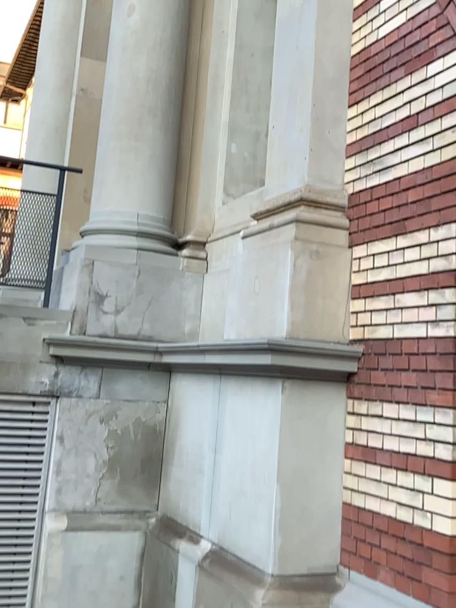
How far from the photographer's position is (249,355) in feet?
14.1

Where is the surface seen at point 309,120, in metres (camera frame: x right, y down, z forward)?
(0.44, -0.99, 4.41)

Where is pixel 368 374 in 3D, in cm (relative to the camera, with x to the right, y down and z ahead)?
(66, 33, 398)

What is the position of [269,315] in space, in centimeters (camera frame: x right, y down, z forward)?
(21, 6, 426)

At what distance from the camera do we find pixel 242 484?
14.4 ft

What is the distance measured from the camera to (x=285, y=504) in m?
4.10

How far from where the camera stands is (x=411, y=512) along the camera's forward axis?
3614mm

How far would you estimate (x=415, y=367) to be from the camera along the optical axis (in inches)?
145

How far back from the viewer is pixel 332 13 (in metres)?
4.38

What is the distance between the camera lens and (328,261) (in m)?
4.22

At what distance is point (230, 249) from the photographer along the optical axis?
475 cm

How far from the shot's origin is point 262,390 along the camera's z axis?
4.25 meters
